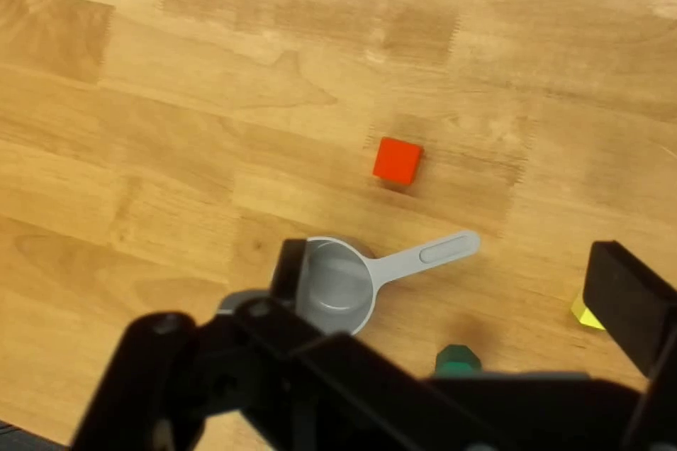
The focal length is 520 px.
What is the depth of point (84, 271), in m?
0.53
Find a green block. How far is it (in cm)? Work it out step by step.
Pixel: (457, 358)
Edges: (436, 360), (480, 360)
Span in pixels = 480 - 436 = 44 px
Physical span ≈ 3.8 cm
Distance from the camera = focal length × physical span / span in pixels = 520 × 3.8 / 44 = 44.9 cm
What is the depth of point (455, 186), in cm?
44.1
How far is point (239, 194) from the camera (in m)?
0.48
